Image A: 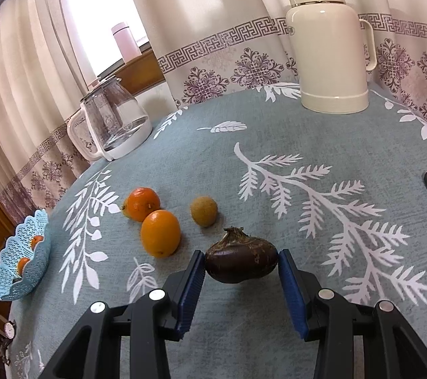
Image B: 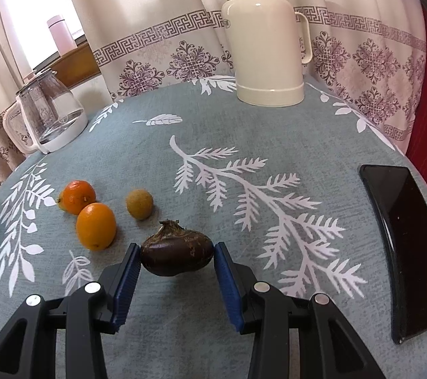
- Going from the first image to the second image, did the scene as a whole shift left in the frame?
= yes
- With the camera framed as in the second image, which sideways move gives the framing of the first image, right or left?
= left
